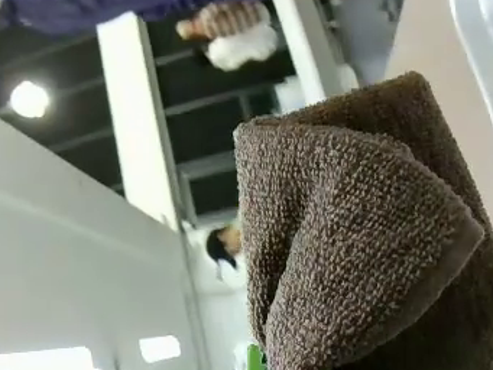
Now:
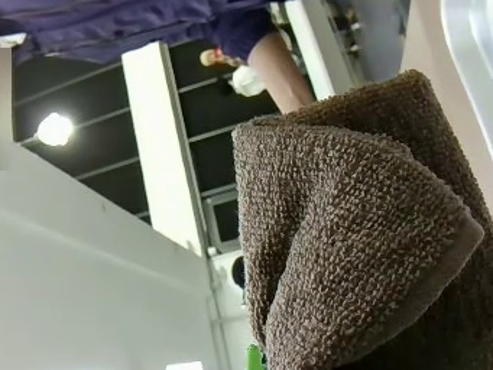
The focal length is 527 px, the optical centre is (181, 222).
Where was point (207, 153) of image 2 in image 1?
[183, 127]
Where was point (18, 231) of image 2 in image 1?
out of view
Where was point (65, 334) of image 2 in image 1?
[40, 309]
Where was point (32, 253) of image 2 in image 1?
[6, 227]
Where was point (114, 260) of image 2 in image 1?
[89, 234]
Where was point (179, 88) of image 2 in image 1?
[156, 60]
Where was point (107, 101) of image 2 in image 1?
[83, 72]
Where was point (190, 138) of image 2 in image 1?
[166, 110]
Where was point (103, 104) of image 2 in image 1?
[78, 75]
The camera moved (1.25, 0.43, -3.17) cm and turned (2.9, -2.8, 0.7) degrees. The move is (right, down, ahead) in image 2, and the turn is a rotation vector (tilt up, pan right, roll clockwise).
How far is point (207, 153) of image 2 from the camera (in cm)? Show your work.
In image 1: (183, 127)
Lens distortion: small
Corrected for the turn = (183, 127) rotated by (-2.9, 2.8, -0.7) degrees = (208, 154)
Parallax in x = 208 - 207 = 1 px, too small to triangulate
Estimated depth ≈ 670.5 cm
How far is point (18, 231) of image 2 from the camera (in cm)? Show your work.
In image 1: out of view, so can't triangulate
Estimated depth ≈ 290.7 cm
